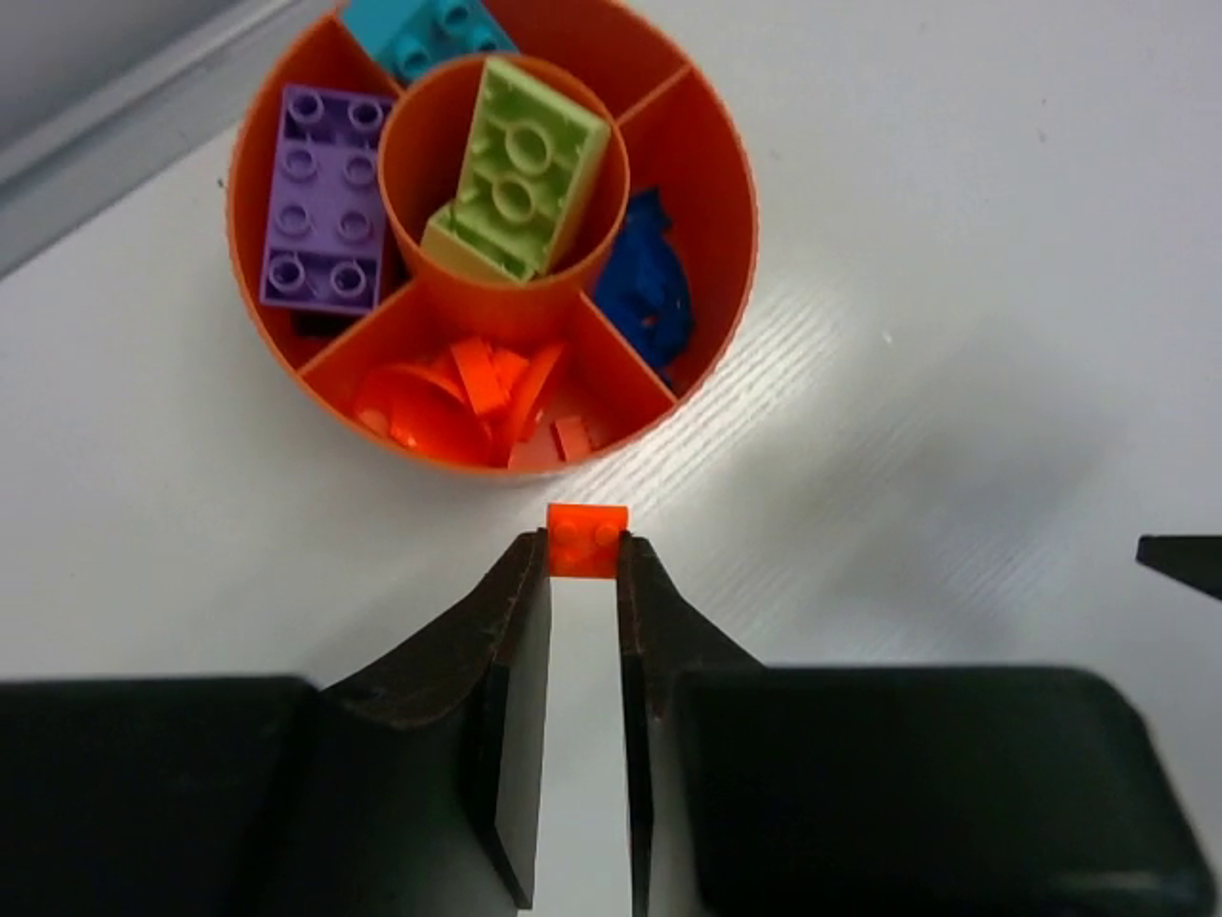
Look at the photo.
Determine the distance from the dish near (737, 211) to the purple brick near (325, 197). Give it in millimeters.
121 millimeters
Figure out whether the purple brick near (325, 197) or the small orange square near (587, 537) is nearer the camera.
the small orange square
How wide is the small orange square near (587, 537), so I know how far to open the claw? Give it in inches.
0.5 inches
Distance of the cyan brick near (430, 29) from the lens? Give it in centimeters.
20.2 centimeters
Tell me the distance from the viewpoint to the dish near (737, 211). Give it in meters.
0.232 meters
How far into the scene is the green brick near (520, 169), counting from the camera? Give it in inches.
7.9 inches
